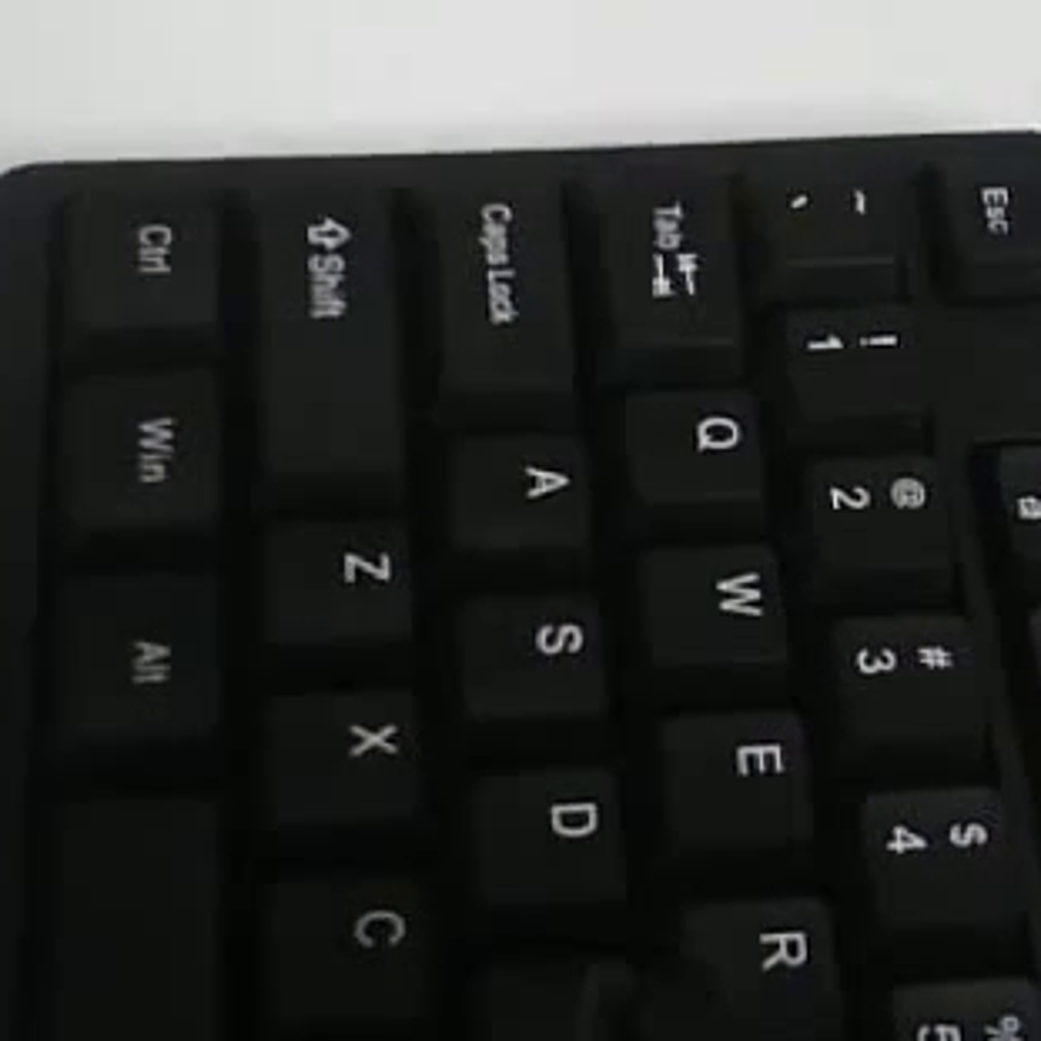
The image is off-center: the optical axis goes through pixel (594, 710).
Estimate the offset from the camera to the key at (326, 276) in inches, expressed along x forward, y right, z down.
(7.1, -1.2, -1.8)

